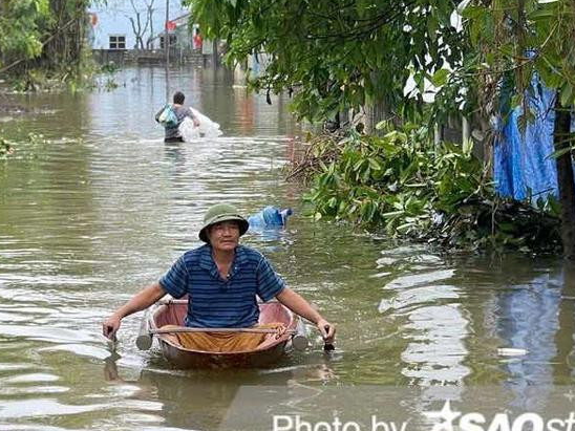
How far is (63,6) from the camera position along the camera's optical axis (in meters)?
59.5

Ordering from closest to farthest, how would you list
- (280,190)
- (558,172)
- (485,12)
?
(485,12) → (558,172) → (280,190)

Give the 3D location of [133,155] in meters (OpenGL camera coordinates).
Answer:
(-3.23, 1.26, -30.98)

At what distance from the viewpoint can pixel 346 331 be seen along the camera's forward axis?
12559 millimetres

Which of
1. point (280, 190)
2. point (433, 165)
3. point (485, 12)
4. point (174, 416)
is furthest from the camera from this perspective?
point (280, 190)

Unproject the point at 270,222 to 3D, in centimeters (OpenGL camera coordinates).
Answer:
(-22, -9, -1887)

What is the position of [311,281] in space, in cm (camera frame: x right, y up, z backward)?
(24, -67, -1510)

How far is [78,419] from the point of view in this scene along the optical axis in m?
9.66

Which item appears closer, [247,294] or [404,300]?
[247,294]

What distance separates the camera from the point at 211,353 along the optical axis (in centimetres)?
1071

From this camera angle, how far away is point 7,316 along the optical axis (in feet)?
43.6

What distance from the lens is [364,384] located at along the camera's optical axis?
10694mm

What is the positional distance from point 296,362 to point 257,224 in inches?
309

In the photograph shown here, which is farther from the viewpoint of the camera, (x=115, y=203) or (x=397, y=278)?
(x=115, y=203)

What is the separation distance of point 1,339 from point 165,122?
21.7 meters

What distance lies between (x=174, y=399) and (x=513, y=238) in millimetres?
6938

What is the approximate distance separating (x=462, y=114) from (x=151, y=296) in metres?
5.82

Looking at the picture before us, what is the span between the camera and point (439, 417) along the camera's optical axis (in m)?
9.57

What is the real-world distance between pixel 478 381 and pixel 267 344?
5.07ft

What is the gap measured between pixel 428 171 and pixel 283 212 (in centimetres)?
205

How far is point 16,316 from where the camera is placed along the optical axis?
43.6 ft

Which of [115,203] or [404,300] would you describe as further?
[115,203]

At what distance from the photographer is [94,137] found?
1431 inches
